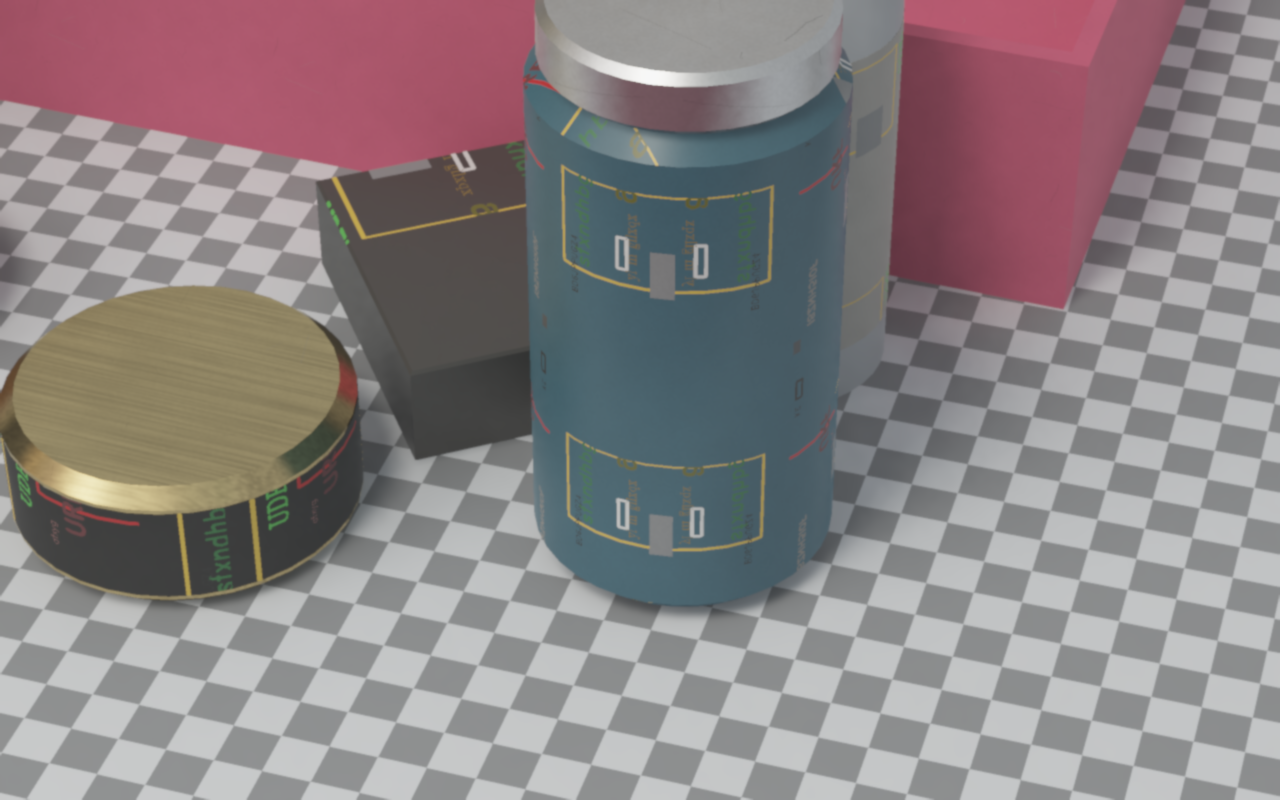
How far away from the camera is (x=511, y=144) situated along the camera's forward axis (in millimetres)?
853

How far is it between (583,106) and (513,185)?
168 mm

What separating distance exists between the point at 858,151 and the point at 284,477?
0.516ft

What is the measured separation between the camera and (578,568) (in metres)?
0.750

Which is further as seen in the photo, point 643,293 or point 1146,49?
point 1146,49

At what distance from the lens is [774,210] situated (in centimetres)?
68.1

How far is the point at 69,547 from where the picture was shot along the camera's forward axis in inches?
29.41

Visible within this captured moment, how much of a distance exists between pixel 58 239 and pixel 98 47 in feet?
0.206

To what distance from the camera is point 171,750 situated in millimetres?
715

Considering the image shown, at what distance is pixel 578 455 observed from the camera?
2.390ft

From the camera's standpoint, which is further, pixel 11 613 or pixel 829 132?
pixel 11 613

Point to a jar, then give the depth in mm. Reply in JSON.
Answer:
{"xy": [685, 288], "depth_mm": 688}

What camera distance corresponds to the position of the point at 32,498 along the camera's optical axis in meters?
0.747

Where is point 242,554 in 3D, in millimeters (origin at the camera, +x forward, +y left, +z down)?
(745, 92, 36)

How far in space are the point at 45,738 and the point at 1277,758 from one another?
27.4 cm

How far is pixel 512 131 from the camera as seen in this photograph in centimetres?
86.7

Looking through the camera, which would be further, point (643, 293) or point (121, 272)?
point (121, 272)

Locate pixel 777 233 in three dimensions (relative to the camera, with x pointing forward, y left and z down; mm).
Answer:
(685, -29, -35)
